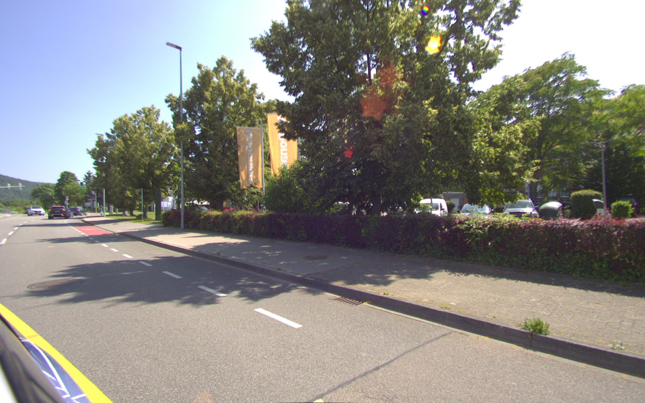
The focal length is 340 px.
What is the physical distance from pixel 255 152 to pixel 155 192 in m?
15.2

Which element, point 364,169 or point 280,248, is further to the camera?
point 364,169

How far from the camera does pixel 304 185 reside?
505 inches

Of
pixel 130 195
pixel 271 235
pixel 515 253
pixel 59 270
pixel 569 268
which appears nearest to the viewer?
pixel 569 268

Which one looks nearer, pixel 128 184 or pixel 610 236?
pixel 610 236

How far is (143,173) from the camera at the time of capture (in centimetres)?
3272

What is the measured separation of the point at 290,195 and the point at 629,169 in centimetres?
3234

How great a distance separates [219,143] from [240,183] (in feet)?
8.15

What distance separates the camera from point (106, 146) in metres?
31.1

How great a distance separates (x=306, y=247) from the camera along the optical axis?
10.1 metres

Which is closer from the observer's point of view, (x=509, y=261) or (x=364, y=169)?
(x=509, y=261)

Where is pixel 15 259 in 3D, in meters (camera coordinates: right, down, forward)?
(-8.68, 1.64, 9.63)

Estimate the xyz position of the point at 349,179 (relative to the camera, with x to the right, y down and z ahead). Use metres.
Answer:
(0.99, -0.62, 10.42)

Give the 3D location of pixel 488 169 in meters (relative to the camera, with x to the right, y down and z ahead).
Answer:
(4.54, -0.79, 8.90)

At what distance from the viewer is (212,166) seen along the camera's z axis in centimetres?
2130

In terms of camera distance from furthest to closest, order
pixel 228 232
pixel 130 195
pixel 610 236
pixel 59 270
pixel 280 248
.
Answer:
pixel 130 195, pixel 228 232, pixel 280 248, pixel 59 270, pixel 610 236

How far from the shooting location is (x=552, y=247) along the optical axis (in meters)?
6.09

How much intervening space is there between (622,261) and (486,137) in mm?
4839

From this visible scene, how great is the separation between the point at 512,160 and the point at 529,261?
164 inches

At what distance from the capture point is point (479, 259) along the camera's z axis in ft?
23.3

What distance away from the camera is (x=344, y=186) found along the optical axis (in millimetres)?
10802

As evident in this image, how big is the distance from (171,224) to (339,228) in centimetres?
1578

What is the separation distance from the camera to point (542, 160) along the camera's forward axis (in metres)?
9.34
